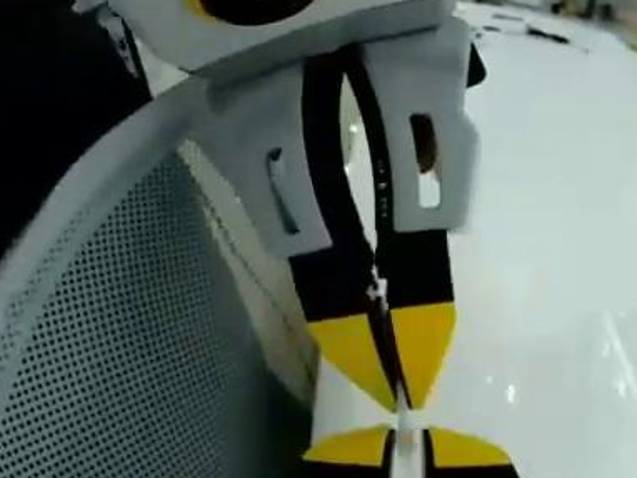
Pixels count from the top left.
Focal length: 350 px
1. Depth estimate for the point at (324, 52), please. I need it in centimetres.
9.0
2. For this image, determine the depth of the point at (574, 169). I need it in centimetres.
32.1
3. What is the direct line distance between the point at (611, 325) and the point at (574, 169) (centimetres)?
21.4
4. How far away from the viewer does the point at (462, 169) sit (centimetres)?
9.2
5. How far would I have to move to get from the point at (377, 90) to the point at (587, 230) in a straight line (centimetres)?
28.4
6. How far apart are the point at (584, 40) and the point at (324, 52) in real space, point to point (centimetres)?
136.7
